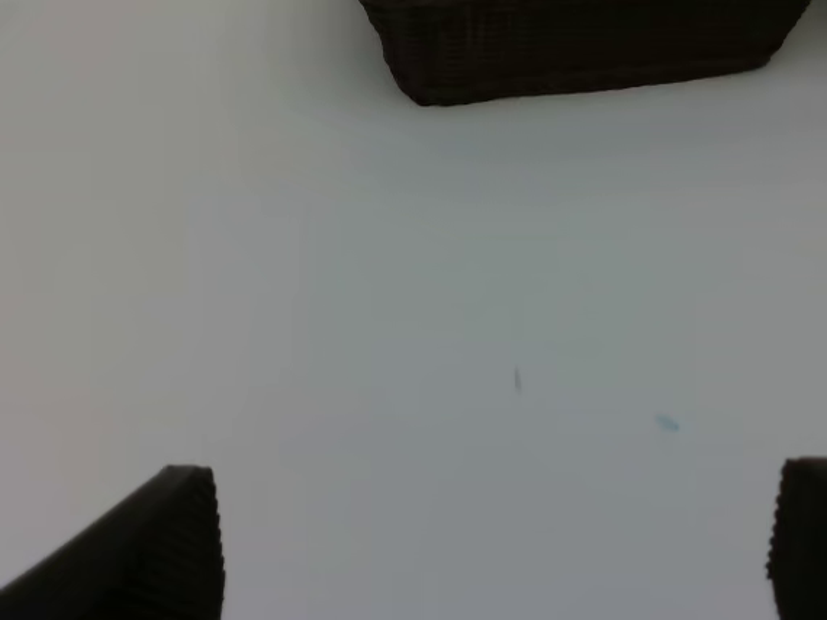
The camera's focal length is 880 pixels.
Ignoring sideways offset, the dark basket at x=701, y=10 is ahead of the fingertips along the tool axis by 424 millimeters.
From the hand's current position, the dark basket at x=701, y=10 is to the right.
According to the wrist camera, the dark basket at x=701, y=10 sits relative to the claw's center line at 17 millimeters up.
